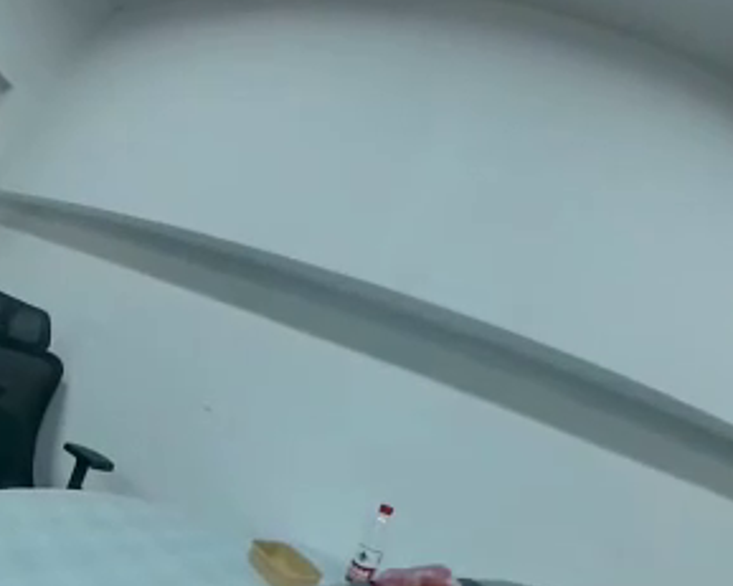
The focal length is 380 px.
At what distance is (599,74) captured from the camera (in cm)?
135.0

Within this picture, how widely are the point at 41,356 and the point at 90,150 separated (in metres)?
1.03

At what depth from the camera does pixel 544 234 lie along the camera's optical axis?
41.35 inches

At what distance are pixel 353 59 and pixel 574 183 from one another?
1020mm

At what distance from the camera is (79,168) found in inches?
64.85

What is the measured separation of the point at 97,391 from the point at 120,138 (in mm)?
1157

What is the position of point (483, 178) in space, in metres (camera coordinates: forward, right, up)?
(1.171, 0.348, 0.359)

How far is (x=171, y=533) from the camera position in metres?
0.66

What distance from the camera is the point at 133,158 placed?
1.56 meters

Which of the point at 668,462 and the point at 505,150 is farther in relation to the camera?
the point at 505,150

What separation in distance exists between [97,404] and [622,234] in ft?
6.08

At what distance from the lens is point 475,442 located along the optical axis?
3.166 feet

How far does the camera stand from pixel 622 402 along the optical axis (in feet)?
3.09

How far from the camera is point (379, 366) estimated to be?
1.12 m

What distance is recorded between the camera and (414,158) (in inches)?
49.18

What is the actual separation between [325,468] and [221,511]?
1.179ft

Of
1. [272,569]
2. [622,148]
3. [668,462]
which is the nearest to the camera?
[272,569]

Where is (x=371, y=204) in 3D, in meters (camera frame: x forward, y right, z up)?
(1.188, 0.014, 0.269)

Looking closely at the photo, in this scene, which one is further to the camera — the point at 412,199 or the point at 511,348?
the point at 412,199

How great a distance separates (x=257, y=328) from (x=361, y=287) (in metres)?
0.39

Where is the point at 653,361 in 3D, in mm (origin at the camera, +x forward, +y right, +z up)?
(834, 740, -140)

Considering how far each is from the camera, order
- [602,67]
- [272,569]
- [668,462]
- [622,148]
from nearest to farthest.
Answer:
[272,569] < [668,462] < [622,148] < [602,67]

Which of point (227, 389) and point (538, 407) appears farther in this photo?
point (227, 389)
